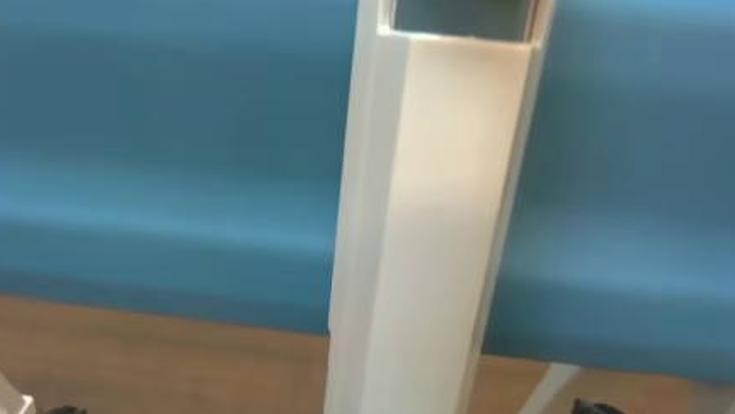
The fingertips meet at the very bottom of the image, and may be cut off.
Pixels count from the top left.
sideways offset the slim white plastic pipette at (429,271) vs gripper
right 0.013 m
